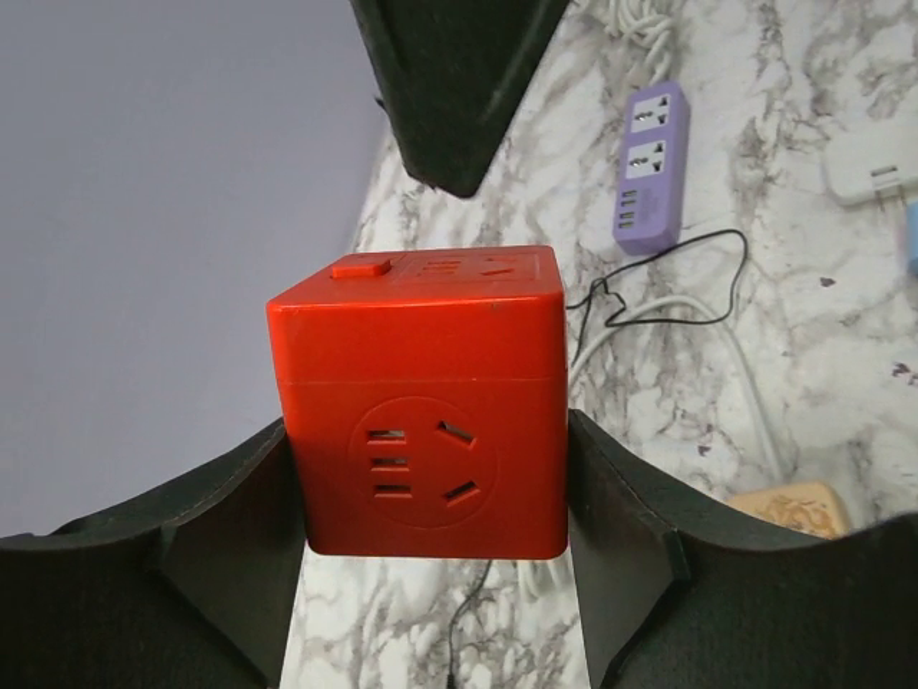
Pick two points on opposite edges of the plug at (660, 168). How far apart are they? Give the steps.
Physical size ≈ 5.6 cm
Edges: (619, 165), (684, 171)
Apparent size = √((684 − 619)² + (171 − 165)²) = 65 px
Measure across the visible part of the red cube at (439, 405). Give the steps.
Physical size ≈ 5.8 cm
Edges: (283, 410), (565, 402)
Apparent size = √((565 − 283)² + (410 − 402)²) = 282 px
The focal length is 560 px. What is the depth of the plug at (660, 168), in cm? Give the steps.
Depth = focal length × physical size ÷ apparent size = 560 × 5.6 ÷ 65 = 48.2 cm
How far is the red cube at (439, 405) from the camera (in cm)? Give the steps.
Depth = focal length × physical size ÷ apparent size = 560 × 5.8 ÷ 282 = 11.5 cm
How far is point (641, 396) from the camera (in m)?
0.468
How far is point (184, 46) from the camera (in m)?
0.596
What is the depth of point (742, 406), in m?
0.420
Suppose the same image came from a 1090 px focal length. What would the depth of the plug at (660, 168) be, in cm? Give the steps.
Depth = focal length × physical size ÷ apparent size = 1090 × 5.6 ÷ 65 = 93.9 cm
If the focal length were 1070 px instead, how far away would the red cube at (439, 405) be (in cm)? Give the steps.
Depth = focal length × physical size ÷ apparent size = 1070 × 5.8 ÷ 282 = 22.0 cm
